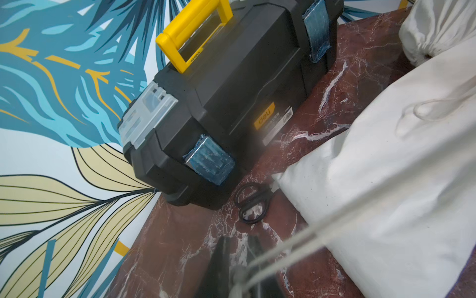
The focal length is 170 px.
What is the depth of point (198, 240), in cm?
31.7
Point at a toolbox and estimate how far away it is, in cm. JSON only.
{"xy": [250, 53], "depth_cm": 22.1}
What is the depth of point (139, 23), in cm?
37.8
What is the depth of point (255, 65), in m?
0.233
